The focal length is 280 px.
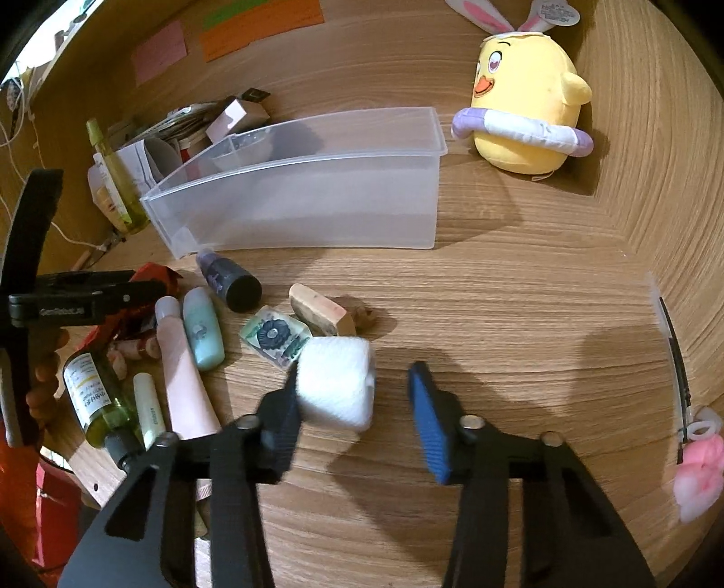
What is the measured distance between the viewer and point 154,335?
166 mm

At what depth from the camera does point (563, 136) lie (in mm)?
160

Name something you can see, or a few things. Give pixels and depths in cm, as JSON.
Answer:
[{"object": "yellow chick plush", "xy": [527, 113], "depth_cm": 17.5}, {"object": "white paper roll", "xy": [337, 385], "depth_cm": 9.5}, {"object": "translucent plastic bin", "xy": [308, 199], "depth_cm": 17.7}, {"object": "dark purple spray bottle", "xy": [229, 283], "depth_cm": 16.0}]

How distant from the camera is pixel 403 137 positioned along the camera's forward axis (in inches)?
10.42

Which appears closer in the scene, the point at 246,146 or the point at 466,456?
the point at 466,456

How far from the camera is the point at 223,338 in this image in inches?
6.56

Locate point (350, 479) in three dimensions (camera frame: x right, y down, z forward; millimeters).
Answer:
(-3, 75, 101)

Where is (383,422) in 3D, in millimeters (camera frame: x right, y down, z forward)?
(12, 55, 117)

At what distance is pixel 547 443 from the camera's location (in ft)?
0.200

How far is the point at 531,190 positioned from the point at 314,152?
24.8 centimetres

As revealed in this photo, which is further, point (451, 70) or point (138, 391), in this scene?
point (451, 70)

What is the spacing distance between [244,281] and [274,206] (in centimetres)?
6.1

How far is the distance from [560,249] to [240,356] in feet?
0.786

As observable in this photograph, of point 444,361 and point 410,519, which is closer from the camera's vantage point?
point 410,519

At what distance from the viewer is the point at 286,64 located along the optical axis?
29.5cm

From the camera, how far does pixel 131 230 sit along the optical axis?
34.4 centimetres

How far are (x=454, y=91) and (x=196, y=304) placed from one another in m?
0.405

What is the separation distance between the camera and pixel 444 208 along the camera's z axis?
227 millimetres
